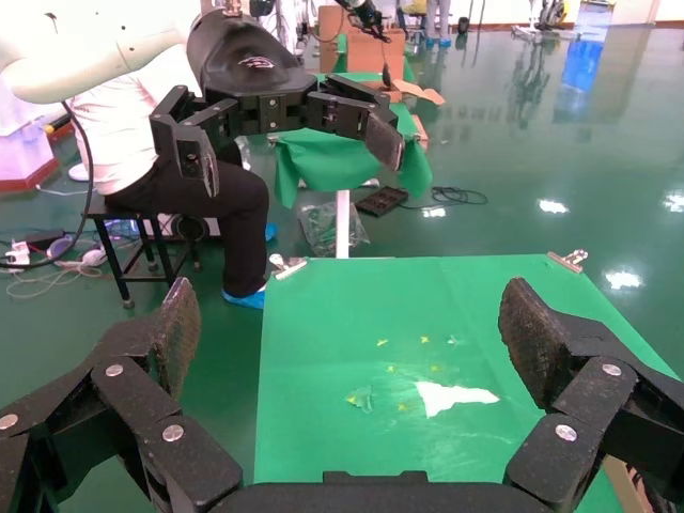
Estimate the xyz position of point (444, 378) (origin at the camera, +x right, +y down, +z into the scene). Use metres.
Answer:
(0.148, 0.179, 0.688)

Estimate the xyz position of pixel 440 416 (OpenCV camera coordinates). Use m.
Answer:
(0.132, 0.215, 0.630)

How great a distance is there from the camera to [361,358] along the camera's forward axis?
0.722 meters

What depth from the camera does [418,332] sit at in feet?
2.535

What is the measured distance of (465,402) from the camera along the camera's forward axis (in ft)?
2.137

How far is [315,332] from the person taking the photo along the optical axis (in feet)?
2.542

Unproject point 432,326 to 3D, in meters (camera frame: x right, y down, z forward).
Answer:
(0.150, 0.117, 0.787)

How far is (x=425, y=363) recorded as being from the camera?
2.339 feet

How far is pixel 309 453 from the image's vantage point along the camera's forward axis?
0.582 metres

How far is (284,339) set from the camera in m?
0.765

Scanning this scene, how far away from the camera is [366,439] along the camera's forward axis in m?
0.597

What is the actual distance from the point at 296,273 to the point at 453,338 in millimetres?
330

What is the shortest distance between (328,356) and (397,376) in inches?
4.38

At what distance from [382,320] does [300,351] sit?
0.152 meters

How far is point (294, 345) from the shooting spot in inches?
29.55
